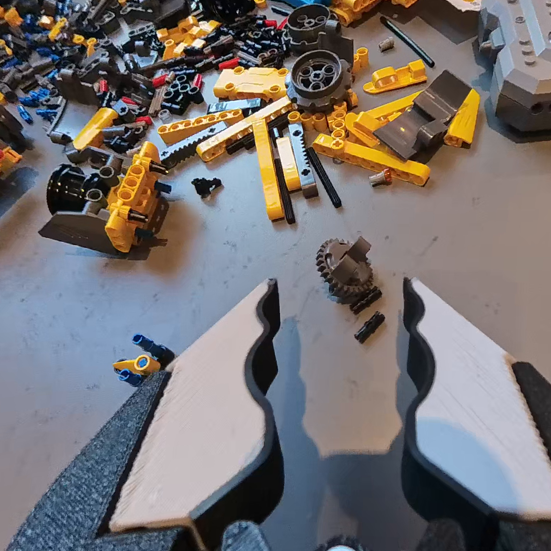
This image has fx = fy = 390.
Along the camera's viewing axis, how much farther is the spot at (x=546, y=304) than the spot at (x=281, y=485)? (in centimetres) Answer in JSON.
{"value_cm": 7.9}
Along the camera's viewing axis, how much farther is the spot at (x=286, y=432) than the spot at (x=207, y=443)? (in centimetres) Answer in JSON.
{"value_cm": 8.5}
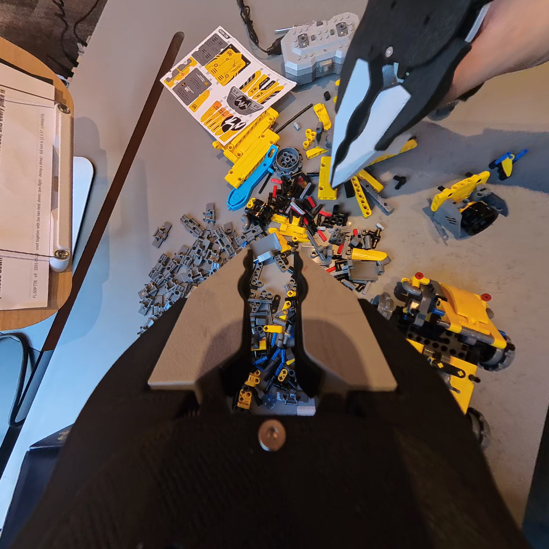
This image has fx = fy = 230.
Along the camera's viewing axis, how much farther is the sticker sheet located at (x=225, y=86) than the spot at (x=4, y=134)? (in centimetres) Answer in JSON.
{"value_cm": 9.4}
